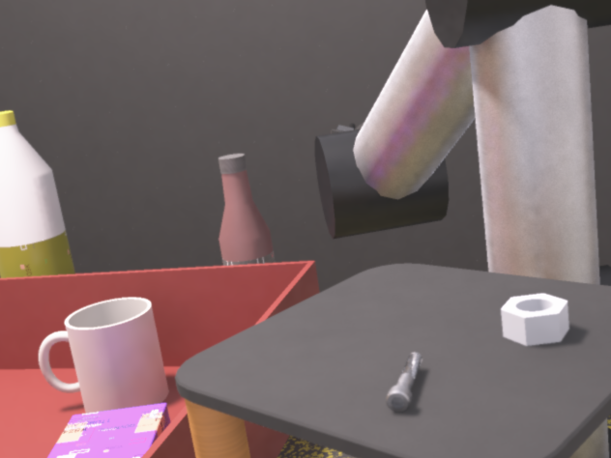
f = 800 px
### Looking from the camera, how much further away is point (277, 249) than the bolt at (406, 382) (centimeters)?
106.9 centimetres

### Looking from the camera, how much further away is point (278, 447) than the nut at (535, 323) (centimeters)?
36.9 centimetres

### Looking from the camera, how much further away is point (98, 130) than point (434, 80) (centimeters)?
91.3 centimetres

